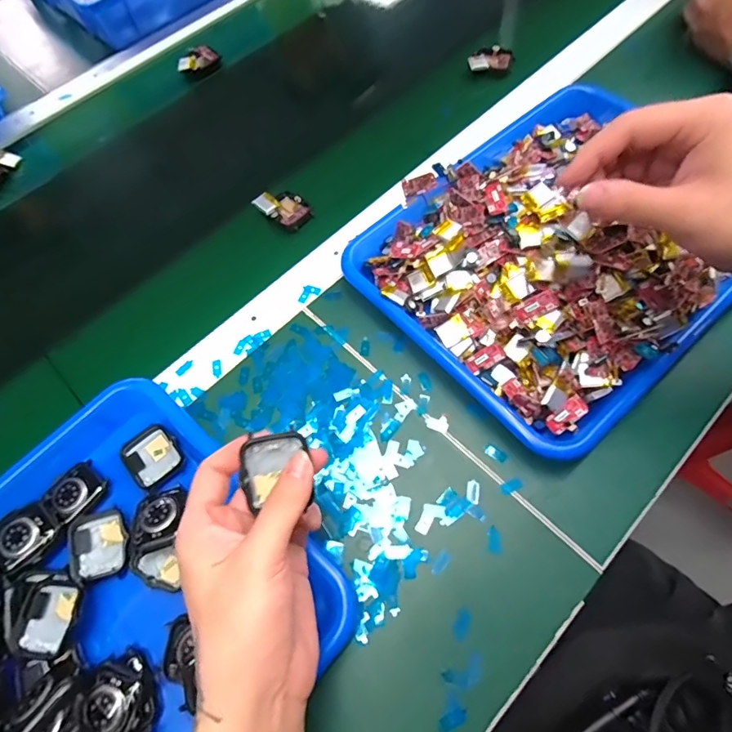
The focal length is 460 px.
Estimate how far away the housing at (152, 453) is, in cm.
34.7
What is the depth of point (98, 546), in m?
0.315
